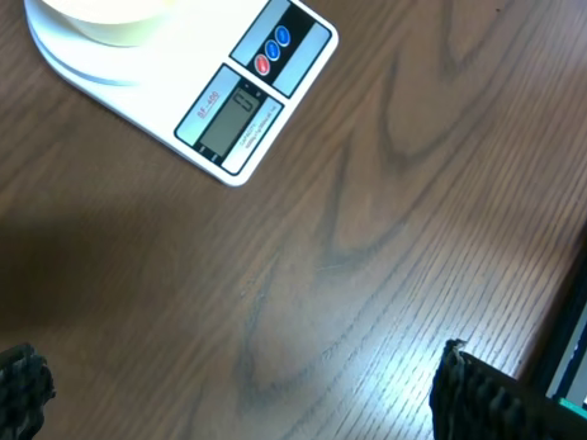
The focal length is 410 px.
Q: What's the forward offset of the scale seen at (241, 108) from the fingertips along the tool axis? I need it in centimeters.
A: 23.9 cm
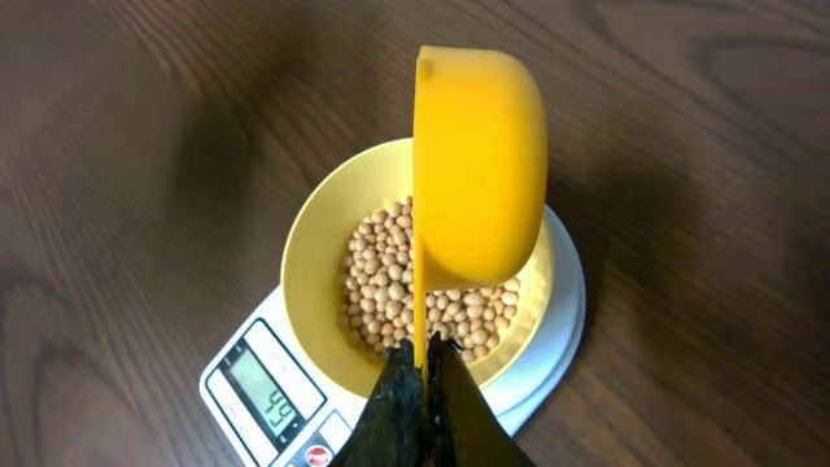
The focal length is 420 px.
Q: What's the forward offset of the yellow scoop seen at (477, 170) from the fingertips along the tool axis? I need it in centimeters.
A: 1.7 cm
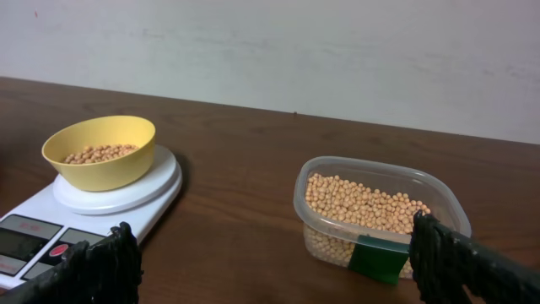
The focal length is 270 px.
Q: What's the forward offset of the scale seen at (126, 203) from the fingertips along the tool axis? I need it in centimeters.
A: 17.5 cm
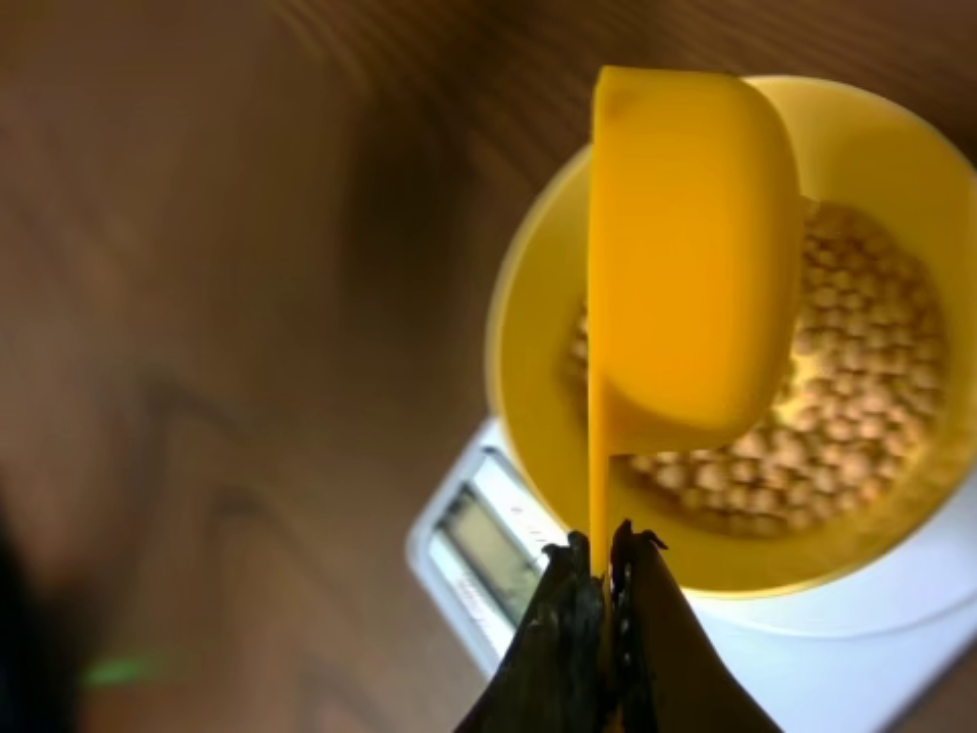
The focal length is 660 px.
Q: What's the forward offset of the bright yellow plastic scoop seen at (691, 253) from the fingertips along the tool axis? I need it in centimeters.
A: 2.1 cm
